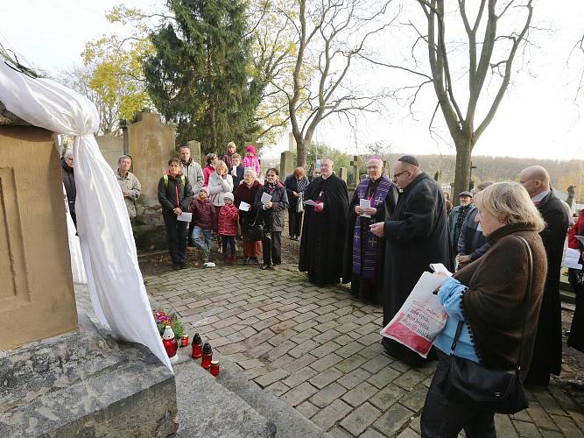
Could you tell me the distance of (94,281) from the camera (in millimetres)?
2015

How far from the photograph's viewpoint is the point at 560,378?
3.27m

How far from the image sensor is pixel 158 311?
3686mm

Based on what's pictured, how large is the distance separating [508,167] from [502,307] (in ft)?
147

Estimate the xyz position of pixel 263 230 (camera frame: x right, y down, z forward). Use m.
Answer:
(-0.54, 0.22, 6.72)

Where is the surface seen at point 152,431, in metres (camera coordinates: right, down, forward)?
(-0.70, 1.07, 1.81)

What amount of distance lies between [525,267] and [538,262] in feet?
0.34

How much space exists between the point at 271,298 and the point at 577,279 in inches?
149

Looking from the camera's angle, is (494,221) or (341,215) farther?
(341,215)

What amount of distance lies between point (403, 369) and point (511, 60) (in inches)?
353

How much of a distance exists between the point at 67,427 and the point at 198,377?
1134mm

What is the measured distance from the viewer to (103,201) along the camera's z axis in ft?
6.26

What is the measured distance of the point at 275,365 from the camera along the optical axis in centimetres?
343

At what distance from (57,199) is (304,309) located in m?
3.49

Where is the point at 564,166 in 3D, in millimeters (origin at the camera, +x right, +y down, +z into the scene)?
(34540, -6608, 42919)

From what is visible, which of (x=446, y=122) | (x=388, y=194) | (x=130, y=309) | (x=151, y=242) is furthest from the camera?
(x=446, y=122)

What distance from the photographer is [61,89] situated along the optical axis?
1730 millimetres

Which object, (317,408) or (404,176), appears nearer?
(317,408)

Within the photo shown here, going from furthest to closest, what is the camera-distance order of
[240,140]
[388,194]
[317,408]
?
[240,140]
[388,194]
[317,408]

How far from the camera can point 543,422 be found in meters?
2.62

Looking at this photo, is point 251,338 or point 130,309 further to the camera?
point 251,338

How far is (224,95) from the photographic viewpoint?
15.2 m

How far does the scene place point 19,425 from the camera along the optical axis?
60.2 inches
